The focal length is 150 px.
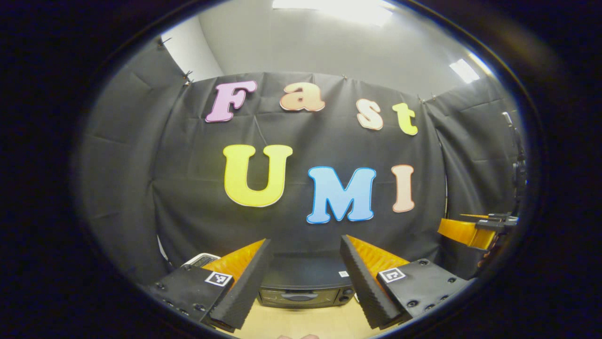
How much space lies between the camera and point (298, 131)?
0.765 metres

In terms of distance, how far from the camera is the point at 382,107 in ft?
2.828

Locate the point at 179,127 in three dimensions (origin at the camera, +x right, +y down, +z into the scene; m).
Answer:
(-0.761, -0.322, 0.668)

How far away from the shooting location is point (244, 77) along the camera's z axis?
79.3 centimetres

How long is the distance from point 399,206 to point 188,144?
129.3cm

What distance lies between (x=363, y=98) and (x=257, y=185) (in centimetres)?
92.5

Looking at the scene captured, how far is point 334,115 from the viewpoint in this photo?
79.9 cm

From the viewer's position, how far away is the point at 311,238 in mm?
675

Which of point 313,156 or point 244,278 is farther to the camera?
point 313,156

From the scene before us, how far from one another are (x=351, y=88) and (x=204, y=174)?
1.099 metres

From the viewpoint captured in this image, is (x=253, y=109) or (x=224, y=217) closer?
(x=224, y=217)

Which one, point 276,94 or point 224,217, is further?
point 276,94

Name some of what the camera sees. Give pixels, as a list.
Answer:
- black electric oven (304, 286)

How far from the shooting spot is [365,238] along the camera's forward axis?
2.262 feet

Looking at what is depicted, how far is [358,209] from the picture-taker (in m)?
0.715

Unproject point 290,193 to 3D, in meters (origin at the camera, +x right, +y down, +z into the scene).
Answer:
(-0.052, 0.109, 0.703)

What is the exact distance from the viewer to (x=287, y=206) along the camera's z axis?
692 mm

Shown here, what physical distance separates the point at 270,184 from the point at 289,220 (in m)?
0.212
